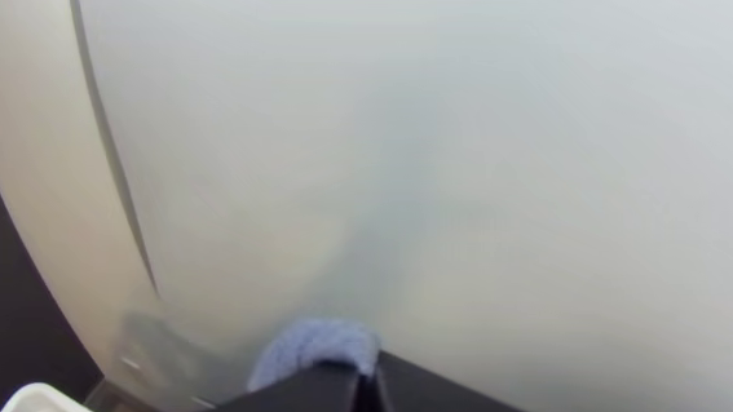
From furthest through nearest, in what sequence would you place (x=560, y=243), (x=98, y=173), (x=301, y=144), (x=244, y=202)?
(x=98, y=173) → (x=244, y=202) → (x=301, y=144) → (x=560, y=243)

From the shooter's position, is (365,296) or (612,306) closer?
(612,306)

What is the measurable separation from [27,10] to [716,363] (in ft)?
3.406

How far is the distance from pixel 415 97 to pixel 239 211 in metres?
0.256

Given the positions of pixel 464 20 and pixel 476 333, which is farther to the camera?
pixel 476 333

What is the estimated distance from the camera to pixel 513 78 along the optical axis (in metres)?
0.323

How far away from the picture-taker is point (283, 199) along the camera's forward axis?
47.2 cm

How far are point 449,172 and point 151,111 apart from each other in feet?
1.149

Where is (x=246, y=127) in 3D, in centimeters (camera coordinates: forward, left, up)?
(44.1, 12.2, 8.2)

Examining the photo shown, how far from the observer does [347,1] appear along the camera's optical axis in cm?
33.8

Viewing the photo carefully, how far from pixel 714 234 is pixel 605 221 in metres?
0.110

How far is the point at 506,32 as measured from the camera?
12.09 inches

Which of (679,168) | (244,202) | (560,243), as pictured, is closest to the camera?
(679,168)

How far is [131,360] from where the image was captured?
919 mm

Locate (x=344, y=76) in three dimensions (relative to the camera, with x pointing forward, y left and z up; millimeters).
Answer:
(375, 19, 112)

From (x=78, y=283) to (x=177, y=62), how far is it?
26.52 inches

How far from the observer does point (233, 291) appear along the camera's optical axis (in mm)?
593

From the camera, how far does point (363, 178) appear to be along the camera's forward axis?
1.386ft

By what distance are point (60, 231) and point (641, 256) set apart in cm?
95.5

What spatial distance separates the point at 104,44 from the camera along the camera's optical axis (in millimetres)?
458

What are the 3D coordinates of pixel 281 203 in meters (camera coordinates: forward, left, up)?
(0.477, 0.092, 0.003)

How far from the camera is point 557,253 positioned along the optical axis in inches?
15.09

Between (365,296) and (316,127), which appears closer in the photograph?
(316,127)
